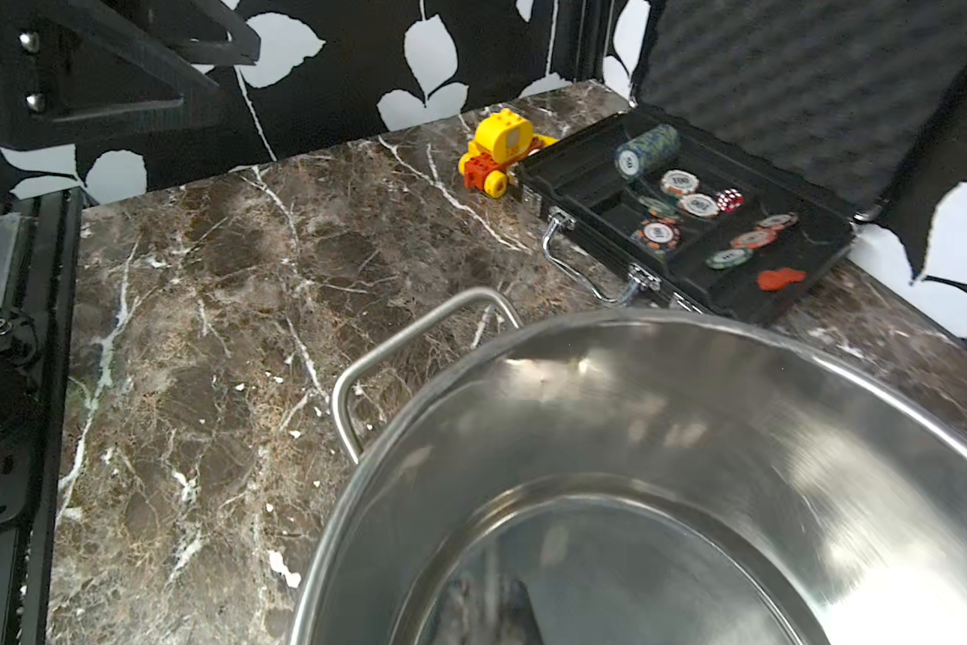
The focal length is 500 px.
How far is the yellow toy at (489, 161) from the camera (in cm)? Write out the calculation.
Actual size ≈ 9.7 cm
Opposite edges: (465, 186), (528, 121)
Size in the image = √((528 − 465)² + (186 − 121)²) = 91 px
Distance from the camera = focal length × actual size / size in the image = 500 × 9.7 / 91 = 53.3 cm
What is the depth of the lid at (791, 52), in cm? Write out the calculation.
Actual size ≈ 29.0 cm
Opposite edges: (649, 28), (961, 82)
Size in the image = √((961 − 649)² + (82 − 28)²) = 317 px
Distance from the camera = focal length × actual size / size in the image = 500 × 29.0 / 317 = 45.7 cm
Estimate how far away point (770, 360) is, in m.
0.23
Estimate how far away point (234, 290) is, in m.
0.49
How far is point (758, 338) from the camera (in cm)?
22.6
